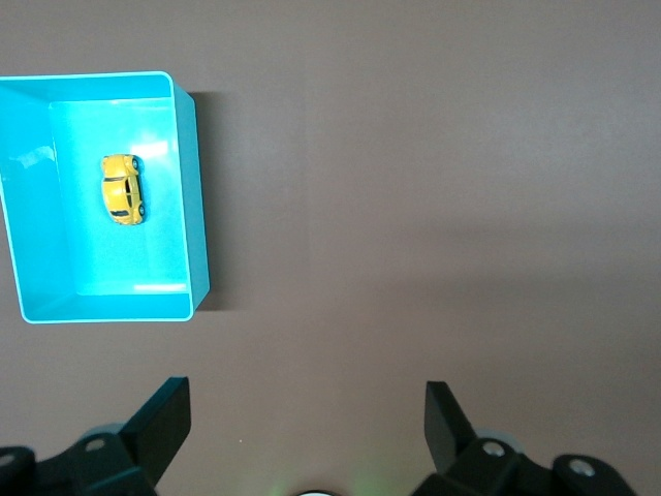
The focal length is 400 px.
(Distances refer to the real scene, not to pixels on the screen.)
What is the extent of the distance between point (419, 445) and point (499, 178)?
0.460 metres

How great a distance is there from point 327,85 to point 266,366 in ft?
1.470

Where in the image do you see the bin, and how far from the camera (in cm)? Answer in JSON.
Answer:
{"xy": [199, 206], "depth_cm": 59.5}

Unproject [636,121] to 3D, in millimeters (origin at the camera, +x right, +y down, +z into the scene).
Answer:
(443, -192, 580)

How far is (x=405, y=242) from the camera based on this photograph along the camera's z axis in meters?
0.617

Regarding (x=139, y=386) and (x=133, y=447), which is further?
(x=139, y=386)

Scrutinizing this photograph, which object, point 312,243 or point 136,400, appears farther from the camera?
point 136,400

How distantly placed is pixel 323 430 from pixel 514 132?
0.563 m

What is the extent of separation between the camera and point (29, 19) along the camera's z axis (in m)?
0.568

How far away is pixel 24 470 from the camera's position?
0.099 metres

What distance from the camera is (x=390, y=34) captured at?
1.851 feet

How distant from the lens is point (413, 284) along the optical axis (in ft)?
2.064

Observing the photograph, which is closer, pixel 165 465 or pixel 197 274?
pixel 165 465

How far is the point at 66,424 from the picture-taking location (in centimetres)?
68.2

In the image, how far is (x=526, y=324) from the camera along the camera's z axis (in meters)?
0.638

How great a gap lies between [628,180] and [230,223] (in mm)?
605

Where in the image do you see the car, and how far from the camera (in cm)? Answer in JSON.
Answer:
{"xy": [122, 189], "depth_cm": 56.9}

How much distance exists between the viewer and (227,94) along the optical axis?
1.910ft

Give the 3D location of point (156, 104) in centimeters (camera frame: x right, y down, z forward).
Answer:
(-26.1, -21.8, 58.6)
